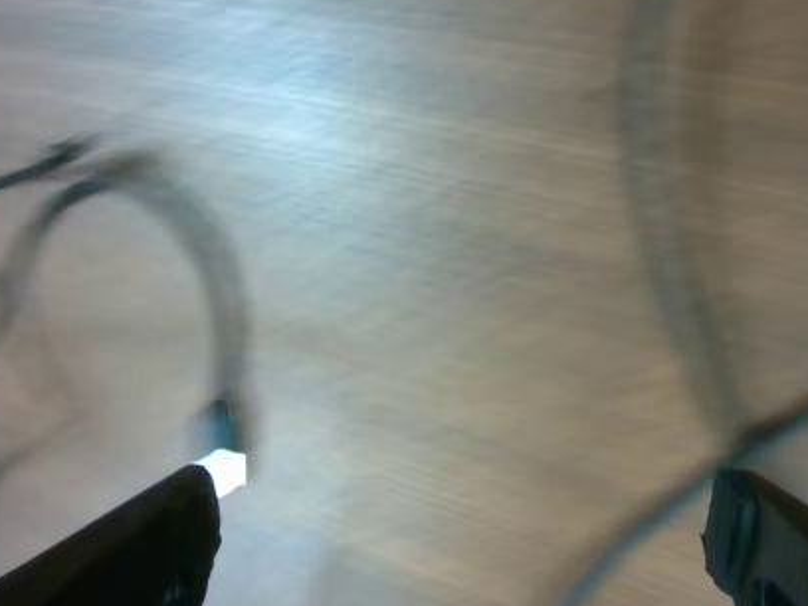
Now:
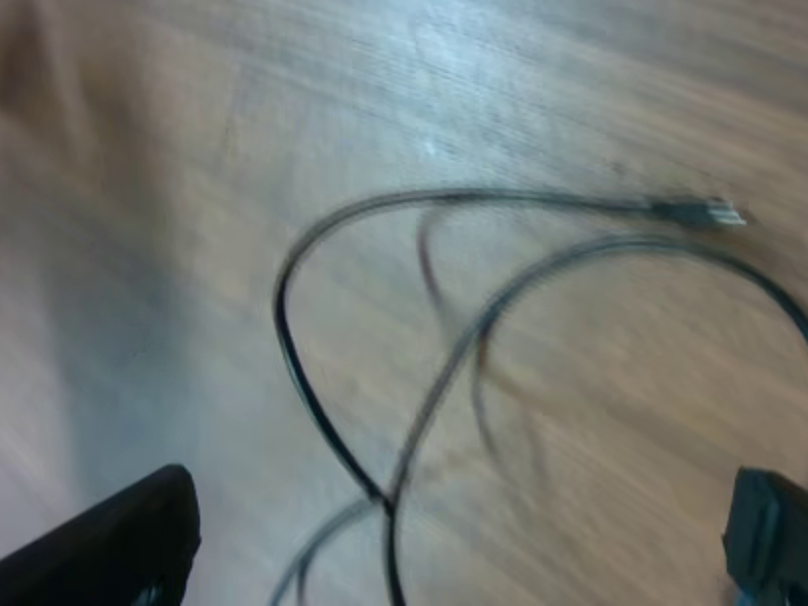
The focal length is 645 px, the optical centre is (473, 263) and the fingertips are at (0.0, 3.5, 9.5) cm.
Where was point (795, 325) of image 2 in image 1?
[167, 222]
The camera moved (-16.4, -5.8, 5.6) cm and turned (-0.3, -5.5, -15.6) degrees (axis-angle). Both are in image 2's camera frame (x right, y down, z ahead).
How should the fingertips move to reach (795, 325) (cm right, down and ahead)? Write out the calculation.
Same point in image 1: (167, 222)
Lens distortion: small
Corrected for the turn = (167, 222) rotated by (0.3, 5.5, 15.6) degrees = (260, 151)
Disparity in x = 260 - 795 = -535 px
Pixels from centre = 260 - 473 = -213 px
Depth = (focal length · move right - pixels from centre · move ahead) / disparity = (645 · (-16.4) - (-213) · 5.6) / (-535) = (-10578 - (-1192.8)) / (-535) = -9385.2 / (-535) = 17.5 cm
Right of the camera = (x - centre x) · depth / focal length = (795 - 473) · 17.5 / 645 = 8.7 cm
Down from the camera = (y - centre y) · depth / focal length = (325 - 263) · 17.5 / 645 = 1.7 cm
Offset = (right, down, depth) - fingertips = (8.7, 1.7, 17.5) - (0.0, 3.5, 9.5) = (8.7, -1.8, 8.0) cm
Between the fingers? no
